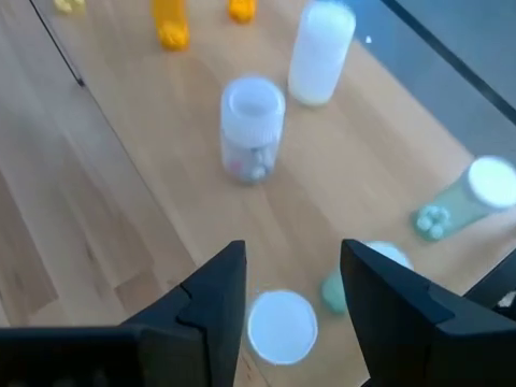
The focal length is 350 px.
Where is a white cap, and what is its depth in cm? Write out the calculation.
Position in the image: (282, 321)
Endpoints: (282, 290), (282, 364)
Apparent size = 364 - 290 = 74 px
Real size: about 2.6 cm
Distance from the camera = focal length * real size / apparent size = 350 * 2.6 / 74 = 12.3 cm
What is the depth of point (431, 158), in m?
0.239
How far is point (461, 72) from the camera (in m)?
1.675
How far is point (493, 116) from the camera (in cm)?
158.1
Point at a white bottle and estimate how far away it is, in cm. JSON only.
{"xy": [327, 22], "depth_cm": 19.9}
